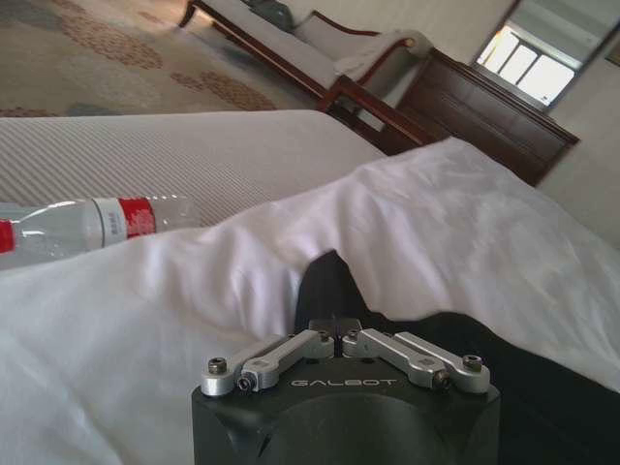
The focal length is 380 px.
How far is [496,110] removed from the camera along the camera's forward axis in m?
2.635

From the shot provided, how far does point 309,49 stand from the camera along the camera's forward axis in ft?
9.785

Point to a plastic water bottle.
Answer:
(86, 222)

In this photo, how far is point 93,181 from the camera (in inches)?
20.63

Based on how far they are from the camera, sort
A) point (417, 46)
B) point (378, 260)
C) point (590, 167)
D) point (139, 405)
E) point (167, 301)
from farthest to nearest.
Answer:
point (590, 167)
point (417, 46)
point (378, 260)
point (167, 301)
point (139, 405)

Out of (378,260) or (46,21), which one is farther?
(46,21)

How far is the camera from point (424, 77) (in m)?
2.763

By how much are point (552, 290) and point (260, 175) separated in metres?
0.554

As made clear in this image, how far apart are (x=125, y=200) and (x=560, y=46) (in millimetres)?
3310

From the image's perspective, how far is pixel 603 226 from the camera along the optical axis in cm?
292.9

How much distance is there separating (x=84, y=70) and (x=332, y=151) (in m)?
1.358

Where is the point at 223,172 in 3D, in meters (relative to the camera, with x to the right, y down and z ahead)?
(-0.169, -0.122, 0.723)

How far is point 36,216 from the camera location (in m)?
0.365

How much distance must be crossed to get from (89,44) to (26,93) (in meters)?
0.783

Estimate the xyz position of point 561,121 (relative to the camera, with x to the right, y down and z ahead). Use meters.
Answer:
(1.871, -0.873, 2.858)

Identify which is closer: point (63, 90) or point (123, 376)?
point (123, 376)

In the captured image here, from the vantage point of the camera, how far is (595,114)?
2.758 metres

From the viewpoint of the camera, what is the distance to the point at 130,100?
1745mm
